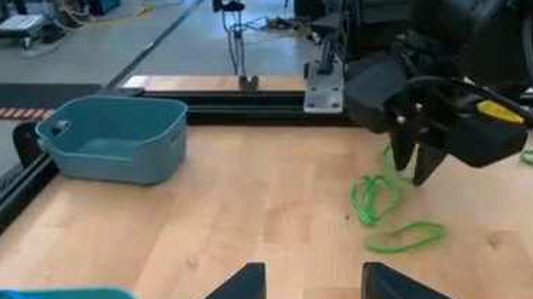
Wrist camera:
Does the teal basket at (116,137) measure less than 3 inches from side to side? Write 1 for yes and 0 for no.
0
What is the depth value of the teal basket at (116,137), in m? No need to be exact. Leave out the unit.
0.58
